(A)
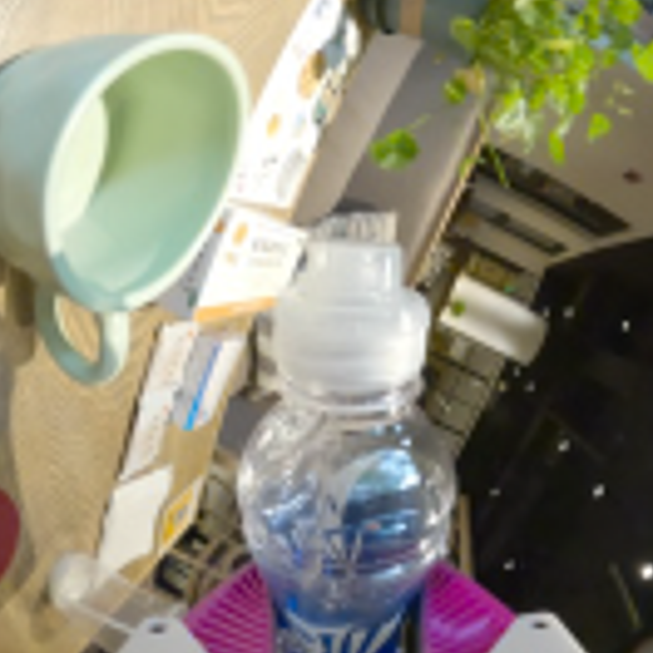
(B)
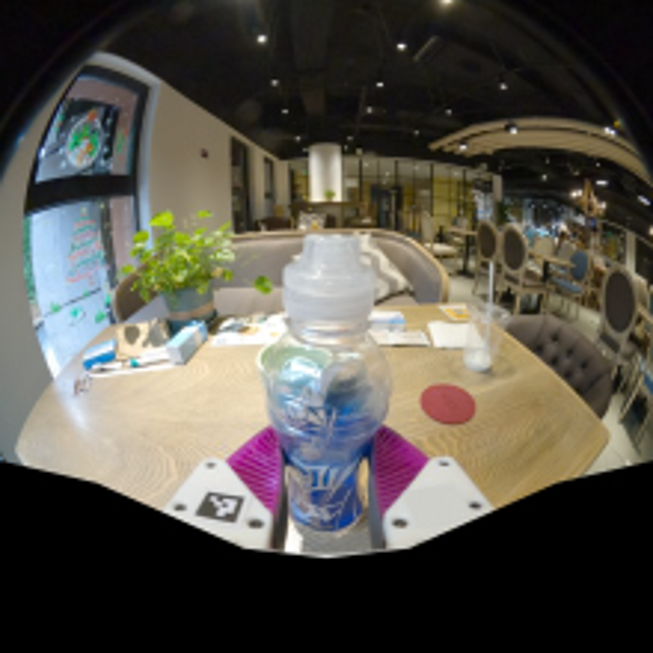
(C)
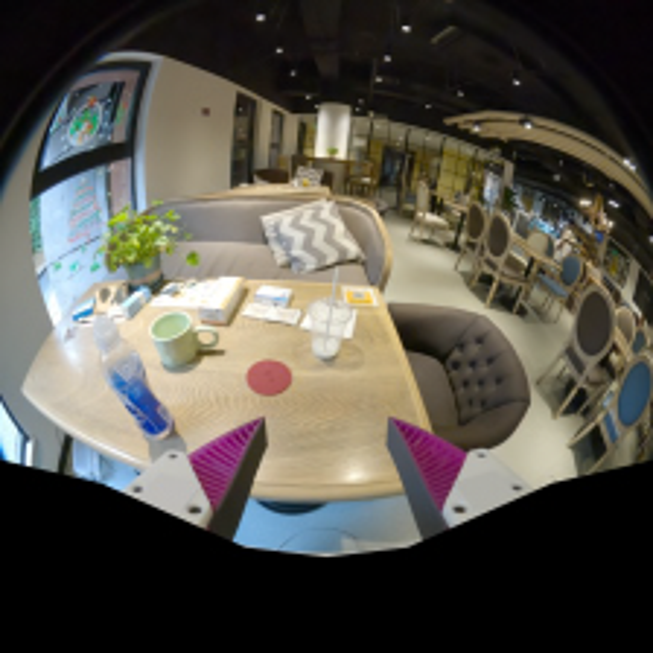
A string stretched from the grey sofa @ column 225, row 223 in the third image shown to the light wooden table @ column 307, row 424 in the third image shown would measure 1.52 m.
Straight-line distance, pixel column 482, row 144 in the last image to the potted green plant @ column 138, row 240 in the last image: 7.00 m.
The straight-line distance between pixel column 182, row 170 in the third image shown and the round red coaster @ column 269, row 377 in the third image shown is 2.58 m.
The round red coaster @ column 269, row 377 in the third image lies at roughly 0.48 m from the camera.
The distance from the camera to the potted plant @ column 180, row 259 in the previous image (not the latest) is 0.48 m.
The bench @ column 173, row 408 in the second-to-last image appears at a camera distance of 0.34 m.
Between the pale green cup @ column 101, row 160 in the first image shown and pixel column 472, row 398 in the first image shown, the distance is 6.48 m.
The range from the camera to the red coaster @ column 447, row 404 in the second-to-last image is 0.34 m.
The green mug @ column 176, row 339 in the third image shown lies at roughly 0.43 m from the camera.
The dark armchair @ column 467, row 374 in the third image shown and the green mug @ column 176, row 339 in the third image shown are 0.89 m apart.
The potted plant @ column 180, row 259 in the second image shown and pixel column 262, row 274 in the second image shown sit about 1.06 m from each other.
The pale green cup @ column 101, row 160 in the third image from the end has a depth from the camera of 0.18 m.
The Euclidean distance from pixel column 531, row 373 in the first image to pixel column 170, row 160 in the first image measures 5.72 m.
